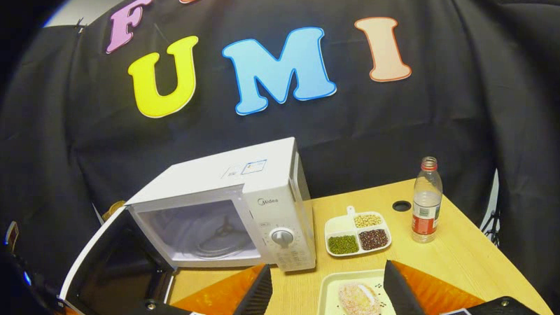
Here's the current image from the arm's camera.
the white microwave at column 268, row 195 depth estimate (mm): 356
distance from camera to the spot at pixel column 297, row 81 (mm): 694
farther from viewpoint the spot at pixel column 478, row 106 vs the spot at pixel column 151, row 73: spot at pixel column 151, row 73
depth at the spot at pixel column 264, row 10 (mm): 632
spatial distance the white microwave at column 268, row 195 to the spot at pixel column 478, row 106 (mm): 761
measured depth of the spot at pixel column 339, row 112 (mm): 706
